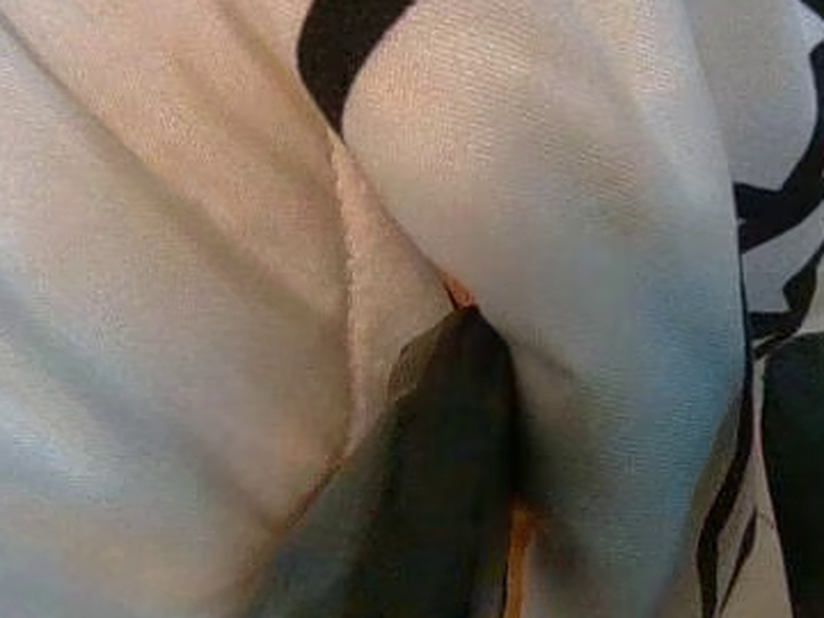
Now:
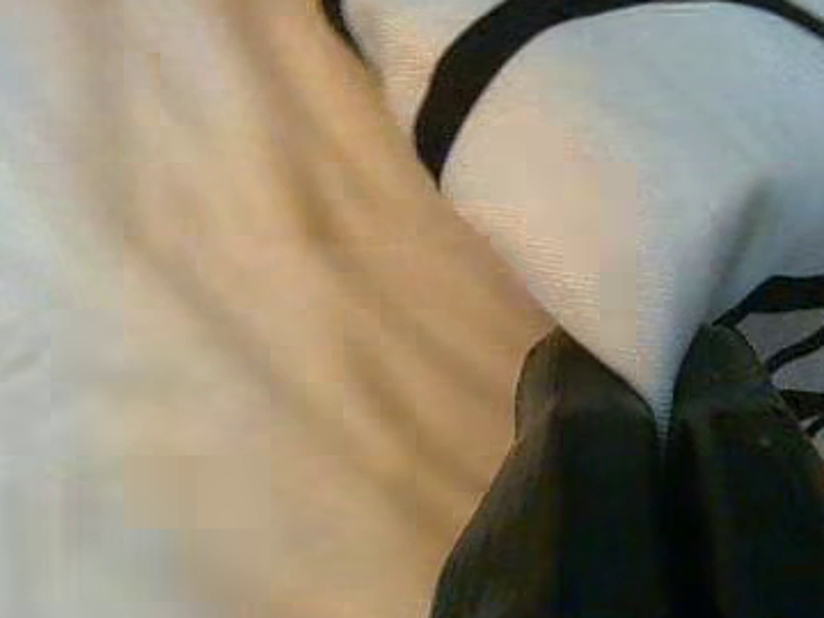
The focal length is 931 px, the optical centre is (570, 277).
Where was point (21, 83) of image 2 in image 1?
out of view
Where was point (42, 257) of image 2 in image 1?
out of view
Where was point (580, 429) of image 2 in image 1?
on the gripper
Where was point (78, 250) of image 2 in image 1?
out of view
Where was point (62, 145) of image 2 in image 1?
out of view
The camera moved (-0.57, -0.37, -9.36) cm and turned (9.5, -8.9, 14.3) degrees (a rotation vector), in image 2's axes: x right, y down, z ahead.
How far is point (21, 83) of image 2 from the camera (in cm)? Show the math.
Match in image 1: out of view, so can't triangulate
Depth by eye ≈ 16.9 cm
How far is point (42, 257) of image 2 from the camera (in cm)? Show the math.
Match in image 1: out of view, so can't triangulate
Depth by eye ≈ 15.8 cm
